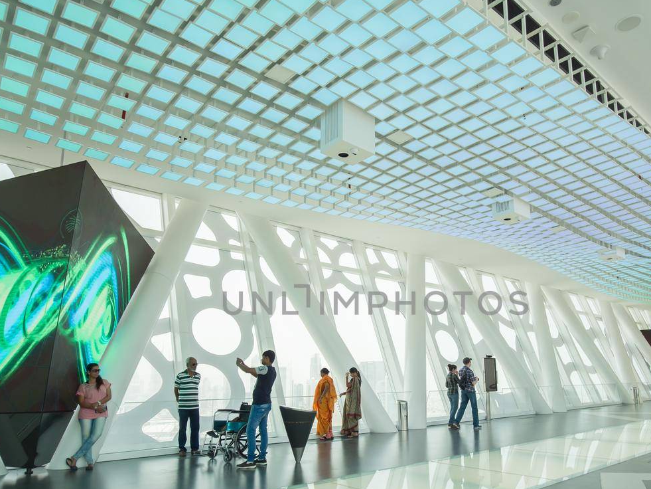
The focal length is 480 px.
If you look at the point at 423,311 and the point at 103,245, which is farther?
the point at 423,311

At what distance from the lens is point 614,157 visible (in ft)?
29.9

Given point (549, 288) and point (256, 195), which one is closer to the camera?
point (256, 195)

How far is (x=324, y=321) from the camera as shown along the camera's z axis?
40.2 ft

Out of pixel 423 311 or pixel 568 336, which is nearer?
pixel 423 311

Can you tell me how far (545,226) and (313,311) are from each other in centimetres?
685

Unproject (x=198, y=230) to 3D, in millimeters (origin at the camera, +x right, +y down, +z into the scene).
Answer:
(-2926, -268, 11796)

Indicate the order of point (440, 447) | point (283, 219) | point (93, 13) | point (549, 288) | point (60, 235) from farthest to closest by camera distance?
point (549, 288)
point (283, 219)
point (440, 447)
point (60, 235)
point (93, 13)

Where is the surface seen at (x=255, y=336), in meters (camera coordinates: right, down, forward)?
(-1.70, 2.33, 12.04)

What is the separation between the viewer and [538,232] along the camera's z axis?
44.5ft

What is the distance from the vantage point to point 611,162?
930 centimetres

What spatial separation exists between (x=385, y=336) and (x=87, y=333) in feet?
28.5

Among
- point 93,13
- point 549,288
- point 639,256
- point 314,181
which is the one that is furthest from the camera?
point 549,288

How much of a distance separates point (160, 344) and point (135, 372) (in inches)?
34.3

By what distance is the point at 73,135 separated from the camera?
336 inches

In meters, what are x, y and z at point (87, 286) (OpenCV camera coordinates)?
(-3.78, 0.73, 8.14)

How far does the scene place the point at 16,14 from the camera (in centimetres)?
609

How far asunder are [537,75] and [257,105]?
411 cm

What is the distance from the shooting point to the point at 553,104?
748 cm

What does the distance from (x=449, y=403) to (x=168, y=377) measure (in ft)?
29.1

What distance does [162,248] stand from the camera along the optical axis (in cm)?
1078

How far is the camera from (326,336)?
1208 cm

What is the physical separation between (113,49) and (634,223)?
12849mm
